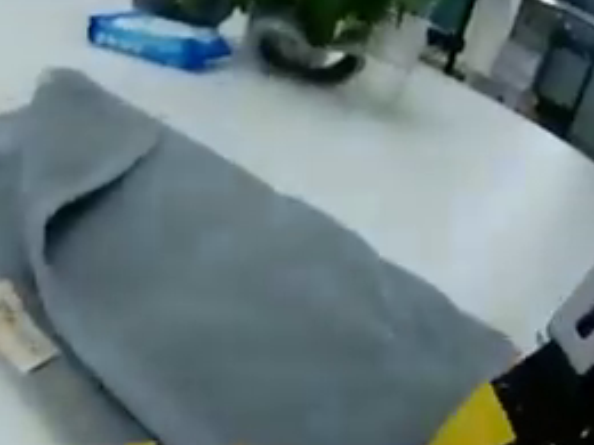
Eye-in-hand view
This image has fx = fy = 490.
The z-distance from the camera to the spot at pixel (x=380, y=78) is 73.4 cm.
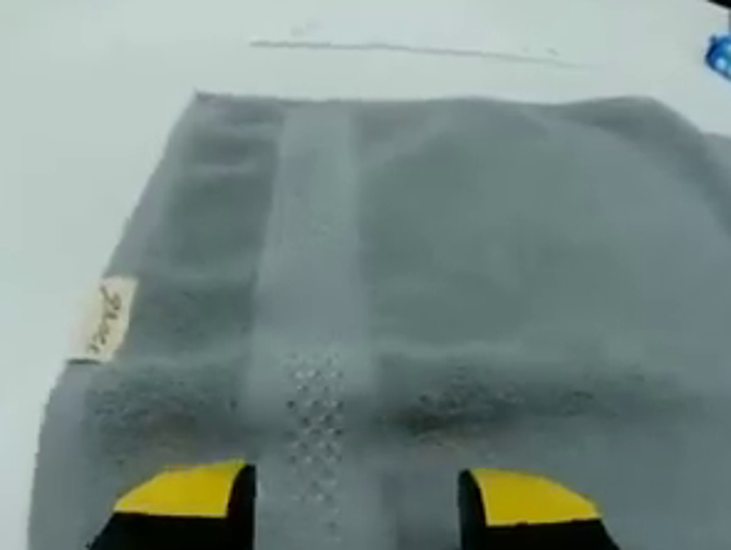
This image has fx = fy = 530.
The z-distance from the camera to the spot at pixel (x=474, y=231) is 22.8 cm.
